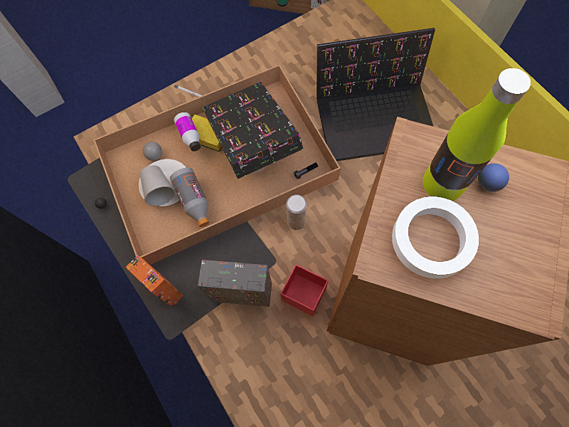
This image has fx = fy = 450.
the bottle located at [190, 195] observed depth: 1.24 m.
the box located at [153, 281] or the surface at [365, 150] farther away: The surface at [365, 150].
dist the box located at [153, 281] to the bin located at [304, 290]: 0.39 m.
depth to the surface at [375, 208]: 0.64 m.
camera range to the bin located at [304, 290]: 1.21 m.
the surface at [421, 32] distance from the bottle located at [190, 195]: 0.78 m.
